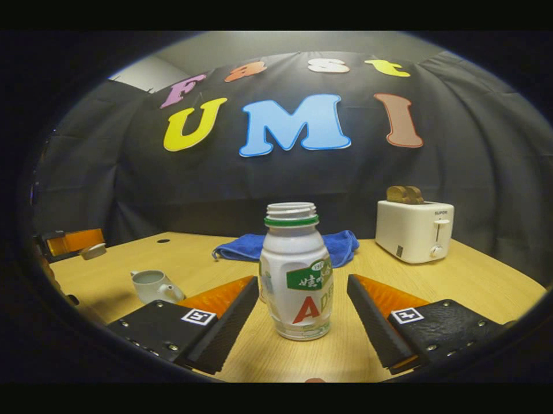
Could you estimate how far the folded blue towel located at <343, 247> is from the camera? 43.3 centimeters, roughly.
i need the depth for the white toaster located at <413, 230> Around 29.7 centimeters.
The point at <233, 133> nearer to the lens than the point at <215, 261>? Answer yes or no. No.
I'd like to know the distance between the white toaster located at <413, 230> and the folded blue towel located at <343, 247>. approx 20.0 centimeters
